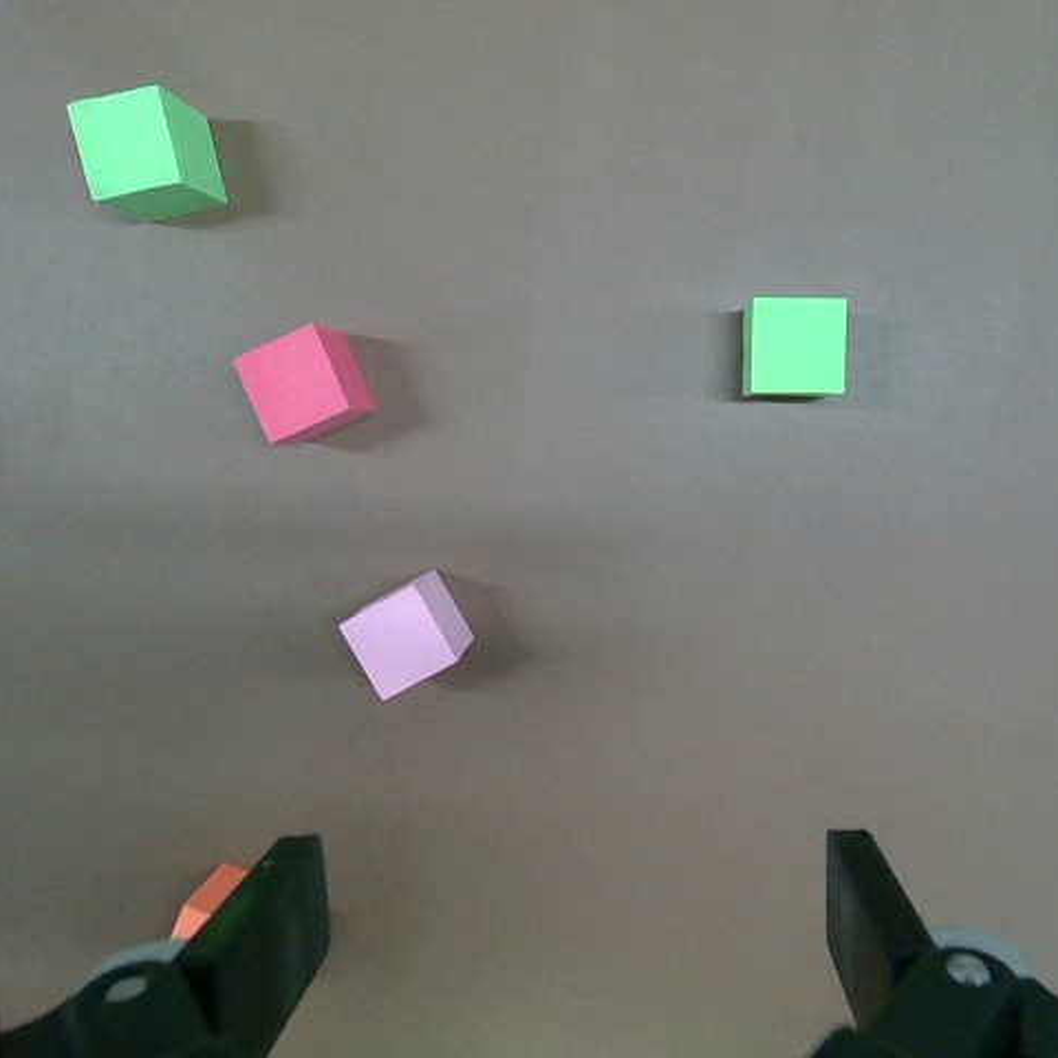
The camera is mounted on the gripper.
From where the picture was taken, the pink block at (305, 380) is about 0.556m away.
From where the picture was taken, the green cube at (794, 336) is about 0.540m away.
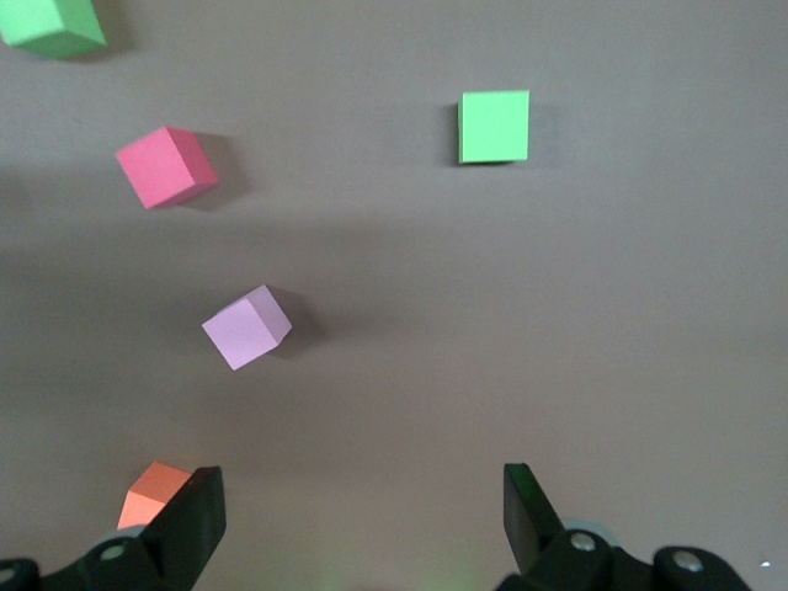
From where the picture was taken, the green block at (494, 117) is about 0.429m away.
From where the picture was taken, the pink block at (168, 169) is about 0.463m away.
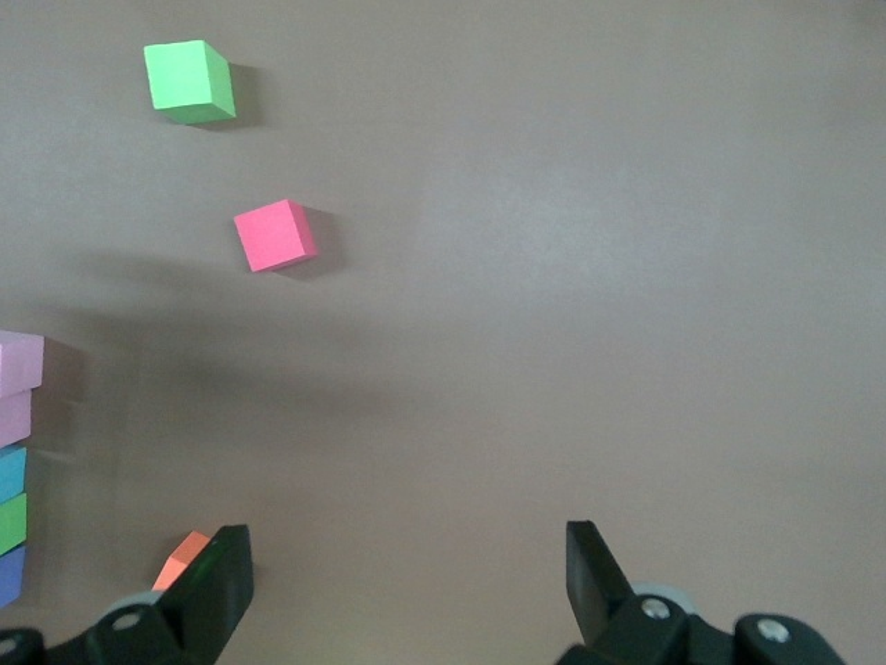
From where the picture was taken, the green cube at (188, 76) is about 0.535m away.
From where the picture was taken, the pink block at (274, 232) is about 0.554m away.
